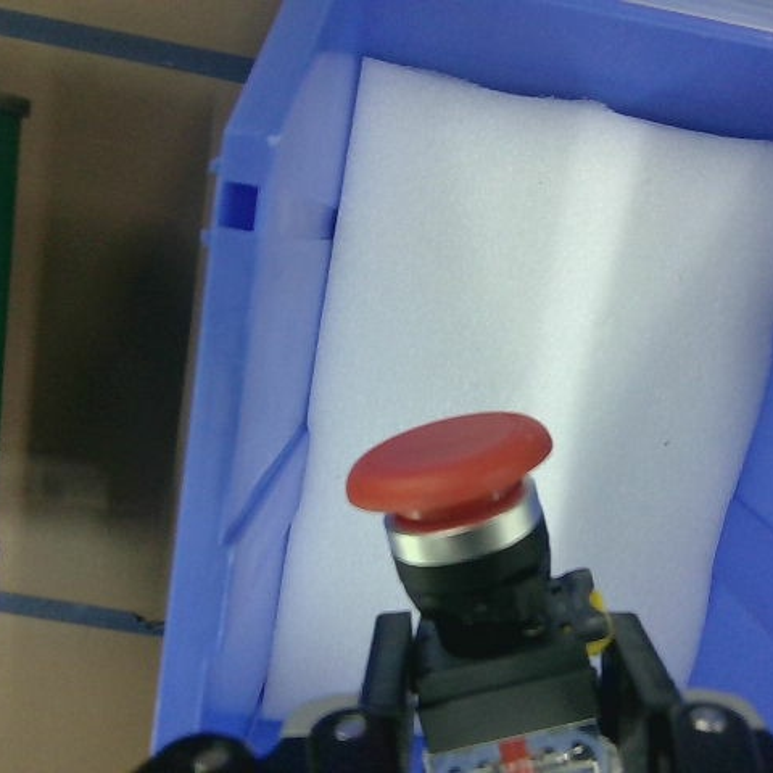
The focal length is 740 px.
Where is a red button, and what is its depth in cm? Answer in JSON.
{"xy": [432, 474], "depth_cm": 13.3}
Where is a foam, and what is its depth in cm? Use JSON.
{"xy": [574, 264], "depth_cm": 29.1}
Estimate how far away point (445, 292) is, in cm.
29.2
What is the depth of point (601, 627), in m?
0.142
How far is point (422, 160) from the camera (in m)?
0.283
